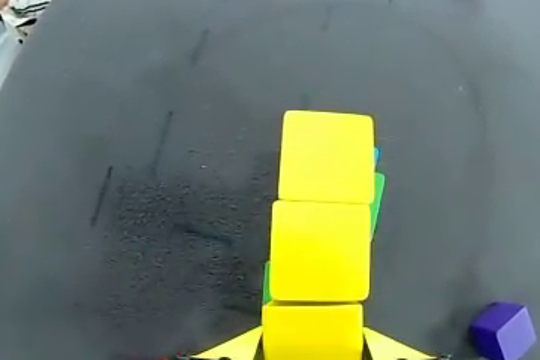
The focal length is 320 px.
Which vertical direction in the frame gets the purple cube at (x=501, y=332) over to the yellow cube at (x=325, y=147)?
Up.
Toward which side of the frame must the yellow cube at (x=325, y=147) be moved to get to the purple cube at (x=501, y=332)? Say left or right.
Right.
Look at the purple cube at (x=501, y=332). Is the yellow cube at (x=325, y=147) closer to the camera than that, or farther?
Closer.
